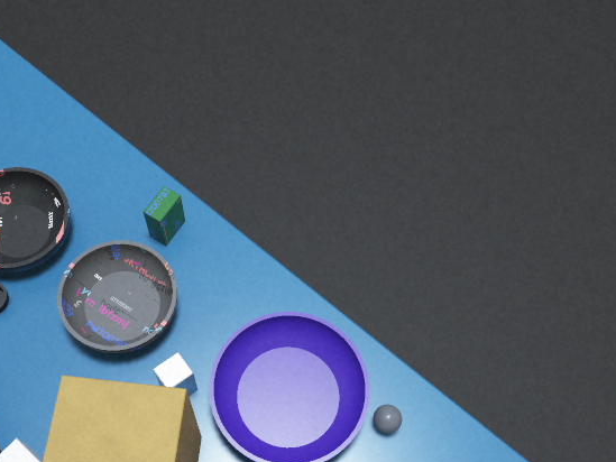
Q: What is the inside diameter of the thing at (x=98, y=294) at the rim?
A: approx. 10 cm
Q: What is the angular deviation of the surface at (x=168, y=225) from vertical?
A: approx. 0°
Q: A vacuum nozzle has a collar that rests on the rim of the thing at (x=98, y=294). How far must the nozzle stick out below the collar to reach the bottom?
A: approx. 3 cm
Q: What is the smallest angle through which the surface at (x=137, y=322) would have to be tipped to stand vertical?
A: approx. 90°
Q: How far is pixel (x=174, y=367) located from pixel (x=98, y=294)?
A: approx. 13 cm
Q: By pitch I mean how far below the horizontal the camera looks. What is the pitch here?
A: approx. 63°
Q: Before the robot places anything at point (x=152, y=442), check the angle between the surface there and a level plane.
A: approx. 0°
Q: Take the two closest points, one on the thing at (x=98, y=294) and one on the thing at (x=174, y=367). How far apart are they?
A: approx. 3 cm
